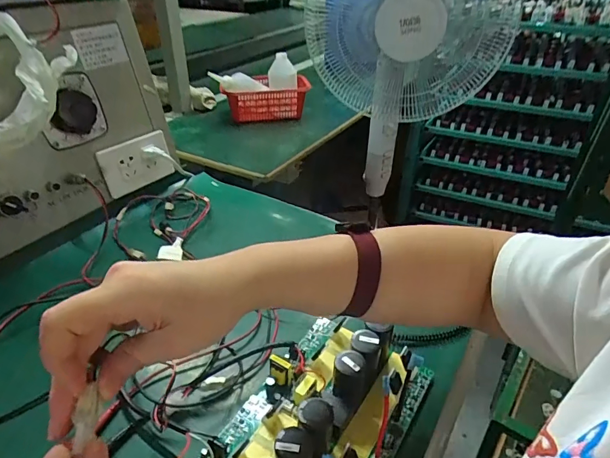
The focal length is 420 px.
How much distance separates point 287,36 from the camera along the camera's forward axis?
1.473 metres

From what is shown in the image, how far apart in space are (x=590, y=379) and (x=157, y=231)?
53.8cm

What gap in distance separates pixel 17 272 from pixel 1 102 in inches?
8.36

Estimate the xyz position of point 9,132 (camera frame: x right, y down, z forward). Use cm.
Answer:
(-32.4, -10.6, 46.5)

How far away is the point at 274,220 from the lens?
66.0cm

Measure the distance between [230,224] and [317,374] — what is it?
0.303 metres

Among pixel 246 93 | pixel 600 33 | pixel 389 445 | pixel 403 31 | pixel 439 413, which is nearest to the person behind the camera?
pixel 389 445

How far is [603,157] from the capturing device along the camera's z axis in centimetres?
90.9

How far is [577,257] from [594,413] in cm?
10.4

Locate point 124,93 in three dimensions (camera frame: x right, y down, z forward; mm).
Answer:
(-265, -198, 623)

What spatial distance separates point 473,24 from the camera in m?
1.337

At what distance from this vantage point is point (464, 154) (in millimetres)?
1420

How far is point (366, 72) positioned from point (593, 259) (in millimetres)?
614

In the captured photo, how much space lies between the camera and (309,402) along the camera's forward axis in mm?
354

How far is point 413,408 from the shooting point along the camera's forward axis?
408mm

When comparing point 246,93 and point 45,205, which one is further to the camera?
point 246,93

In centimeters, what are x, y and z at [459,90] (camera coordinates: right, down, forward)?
(30.0, -27.0, 82.5)

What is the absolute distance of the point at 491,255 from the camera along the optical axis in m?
0.342

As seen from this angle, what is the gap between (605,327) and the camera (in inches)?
10.33

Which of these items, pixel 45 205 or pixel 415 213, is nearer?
pixel 45 205

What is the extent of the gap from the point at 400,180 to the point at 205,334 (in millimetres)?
1291

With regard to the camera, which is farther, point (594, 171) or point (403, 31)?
point (594, 171)

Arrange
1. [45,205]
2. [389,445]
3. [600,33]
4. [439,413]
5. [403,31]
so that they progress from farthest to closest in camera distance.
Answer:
[600,33]
[403,31]
[45,205]
[439,413]
[389,445]
